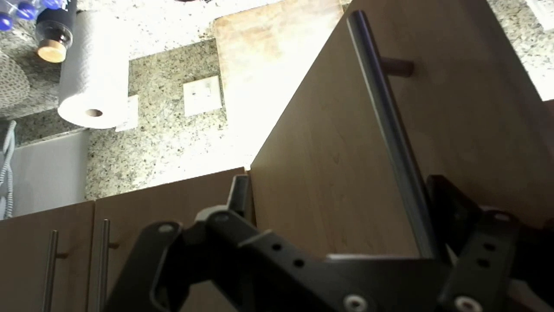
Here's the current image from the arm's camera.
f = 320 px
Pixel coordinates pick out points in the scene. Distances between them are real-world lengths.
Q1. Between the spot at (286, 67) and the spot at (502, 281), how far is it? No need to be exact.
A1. 85cm.

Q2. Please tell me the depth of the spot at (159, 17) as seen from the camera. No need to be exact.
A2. 93cm.

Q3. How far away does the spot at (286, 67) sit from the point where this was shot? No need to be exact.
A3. 89cm.

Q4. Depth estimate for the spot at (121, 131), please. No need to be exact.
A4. 97cm.

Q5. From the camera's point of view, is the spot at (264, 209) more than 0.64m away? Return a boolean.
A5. False

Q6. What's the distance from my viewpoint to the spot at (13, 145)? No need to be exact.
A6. 103cm.

